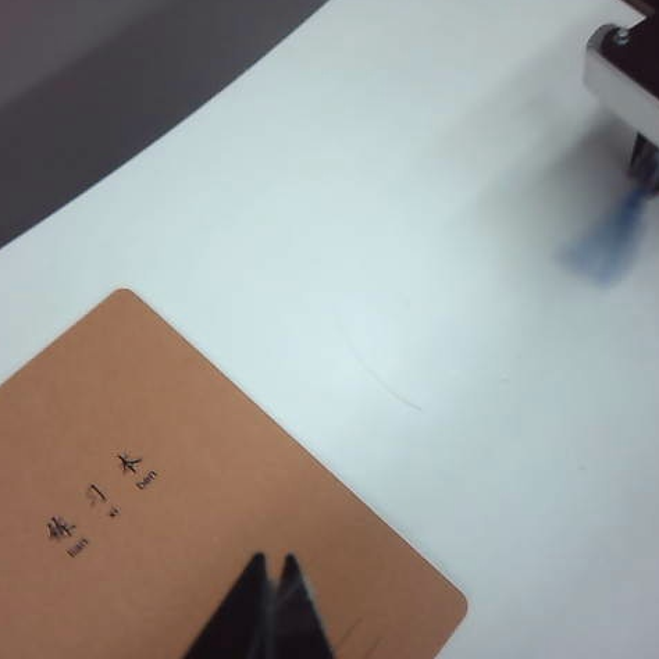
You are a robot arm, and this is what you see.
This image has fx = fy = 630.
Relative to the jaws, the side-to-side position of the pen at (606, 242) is 18 cm right.
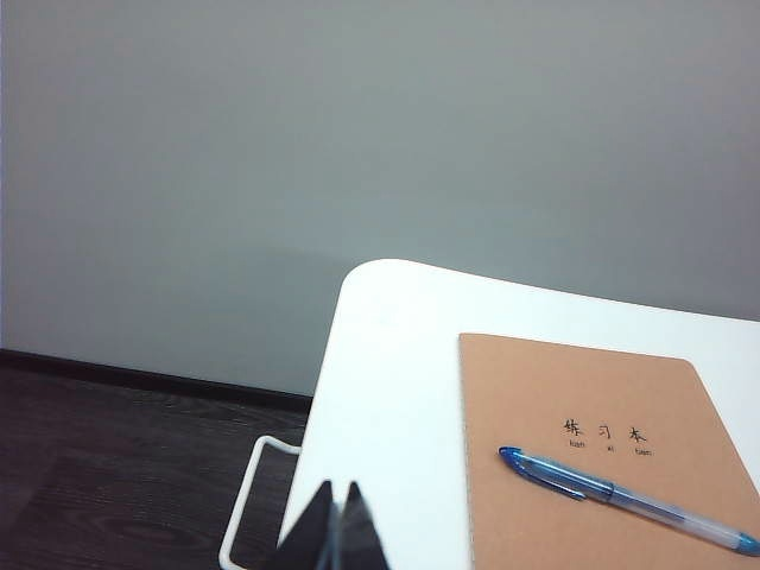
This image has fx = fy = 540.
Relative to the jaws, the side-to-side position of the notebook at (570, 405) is 13 cm right.
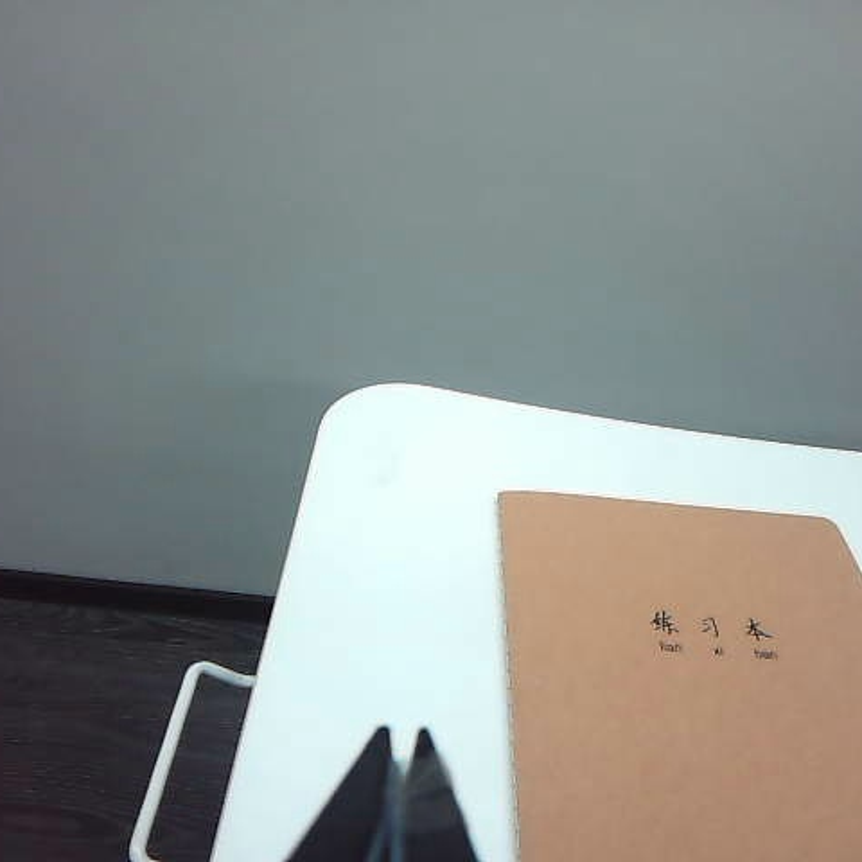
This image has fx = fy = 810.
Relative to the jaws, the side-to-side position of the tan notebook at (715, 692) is 11 cm right.
